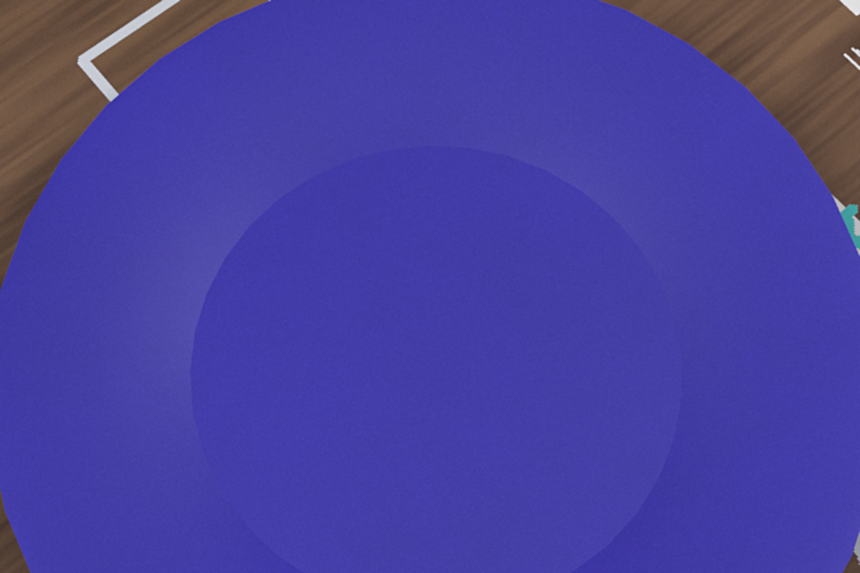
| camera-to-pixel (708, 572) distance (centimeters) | 30.2 |
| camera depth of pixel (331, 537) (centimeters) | 31.1 |
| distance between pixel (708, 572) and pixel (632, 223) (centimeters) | 7.8 |
